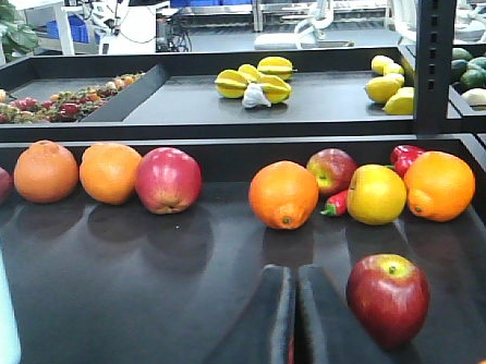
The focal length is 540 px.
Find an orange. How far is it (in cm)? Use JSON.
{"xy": [439, 180], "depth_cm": 69.2}
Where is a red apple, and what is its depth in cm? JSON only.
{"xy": [168, 182], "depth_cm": 77.1}
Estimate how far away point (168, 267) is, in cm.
67.2
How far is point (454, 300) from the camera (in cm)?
57.4
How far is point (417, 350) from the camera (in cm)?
50.5
